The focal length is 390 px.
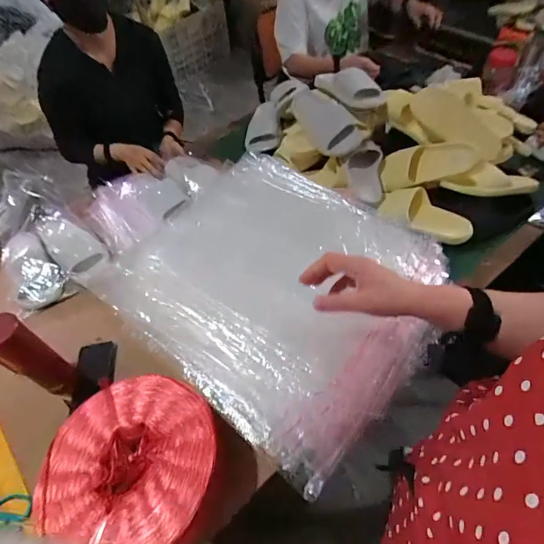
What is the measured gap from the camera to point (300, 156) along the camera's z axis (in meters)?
1.130

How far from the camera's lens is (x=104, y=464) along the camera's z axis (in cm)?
60.7

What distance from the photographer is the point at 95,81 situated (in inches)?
49.80

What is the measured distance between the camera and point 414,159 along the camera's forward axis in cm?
101.7

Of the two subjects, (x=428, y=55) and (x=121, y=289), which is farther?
(x=428, y=55)

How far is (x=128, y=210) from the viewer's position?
1.106 m

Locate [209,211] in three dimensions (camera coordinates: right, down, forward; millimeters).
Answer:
(-112, -108, 686)

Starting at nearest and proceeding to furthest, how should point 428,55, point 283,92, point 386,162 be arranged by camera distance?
point 386,162 → point 283,92 → point 428,55

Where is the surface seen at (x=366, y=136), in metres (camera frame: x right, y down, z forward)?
(0.285, -0.408, 1.163)

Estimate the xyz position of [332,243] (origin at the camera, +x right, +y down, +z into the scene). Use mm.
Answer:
(101, -47, 646)

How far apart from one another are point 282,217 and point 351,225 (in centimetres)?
12.3

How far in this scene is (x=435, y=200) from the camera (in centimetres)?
102.3

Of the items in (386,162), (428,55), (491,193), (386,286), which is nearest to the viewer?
(386,286)

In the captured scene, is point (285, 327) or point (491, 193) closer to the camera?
point (285, 327)

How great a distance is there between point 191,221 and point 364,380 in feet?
1.254

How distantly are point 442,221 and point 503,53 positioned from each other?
3.454 ft

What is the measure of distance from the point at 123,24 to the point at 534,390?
4.493 feet

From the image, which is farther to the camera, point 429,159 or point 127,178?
point 127,178

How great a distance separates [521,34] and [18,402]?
210.3 centimetres

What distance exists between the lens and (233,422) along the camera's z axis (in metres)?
0.506

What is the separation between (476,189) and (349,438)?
808mm

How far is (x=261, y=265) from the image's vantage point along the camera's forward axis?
66.3cm

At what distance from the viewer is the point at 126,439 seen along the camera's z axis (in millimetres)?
623
